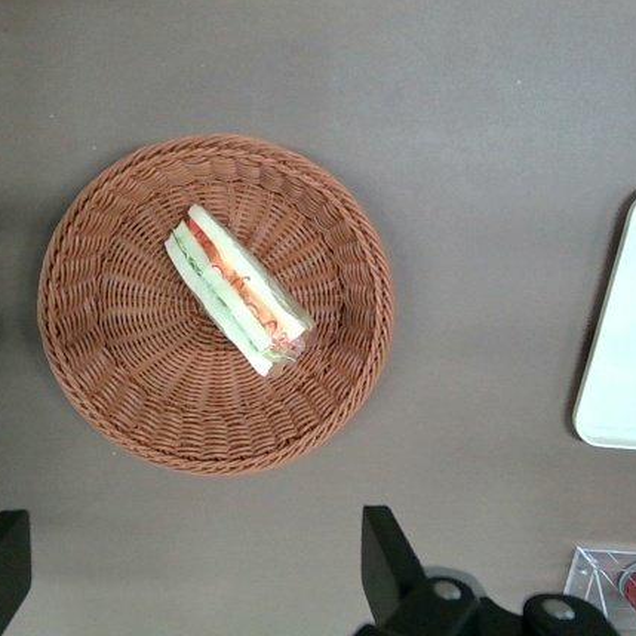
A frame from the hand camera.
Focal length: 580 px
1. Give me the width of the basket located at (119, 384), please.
Approx. 29.0 cm.
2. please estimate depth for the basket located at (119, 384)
Approx. 52.2 cm.
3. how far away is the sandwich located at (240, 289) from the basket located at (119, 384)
Approx. 17.5 cm.
